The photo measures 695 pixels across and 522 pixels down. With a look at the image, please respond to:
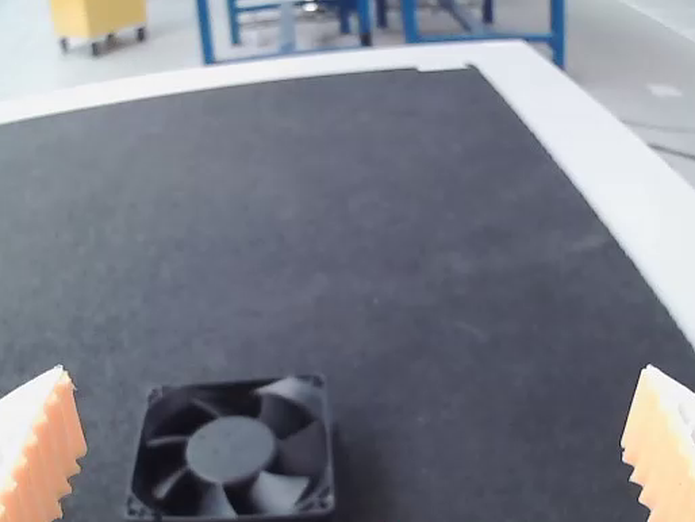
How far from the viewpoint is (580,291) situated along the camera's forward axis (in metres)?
0.467

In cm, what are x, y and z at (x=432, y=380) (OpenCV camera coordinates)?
(4.6, 6.5, 40.3)

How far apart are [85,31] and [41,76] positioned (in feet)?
1.437

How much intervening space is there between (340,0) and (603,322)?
11.077 feet

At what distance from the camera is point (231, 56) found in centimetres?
339.9

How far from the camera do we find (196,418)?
35.6cm

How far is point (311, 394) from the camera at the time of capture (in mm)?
355

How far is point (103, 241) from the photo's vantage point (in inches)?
22.93

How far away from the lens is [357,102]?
83.8 centimetres

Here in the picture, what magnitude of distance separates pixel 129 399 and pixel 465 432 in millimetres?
189

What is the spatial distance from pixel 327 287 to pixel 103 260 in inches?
7.39

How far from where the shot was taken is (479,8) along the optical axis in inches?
155.67

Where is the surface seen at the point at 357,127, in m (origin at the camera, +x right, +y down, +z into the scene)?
(0.010, -0.137, 0.759)

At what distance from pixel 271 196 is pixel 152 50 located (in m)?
3.623

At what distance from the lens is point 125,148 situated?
2.545 feet

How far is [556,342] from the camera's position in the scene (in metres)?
0.422

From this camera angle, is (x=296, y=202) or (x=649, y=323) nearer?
(x=649, y=323)

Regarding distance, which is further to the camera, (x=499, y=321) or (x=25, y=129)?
(x=25, y=129)

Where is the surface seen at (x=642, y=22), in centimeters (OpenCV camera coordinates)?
(187.7, -153.0, 416.7)

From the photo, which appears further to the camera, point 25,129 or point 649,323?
point 25,129

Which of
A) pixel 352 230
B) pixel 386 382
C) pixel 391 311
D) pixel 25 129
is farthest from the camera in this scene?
pixel 25 129

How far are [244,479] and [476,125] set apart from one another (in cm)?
52.7

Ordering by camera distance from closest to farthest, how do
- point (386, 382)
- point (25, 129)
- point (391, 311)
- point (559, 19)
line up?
point (386, 382), point (391, 311), point (25, 129), point (559, 19)
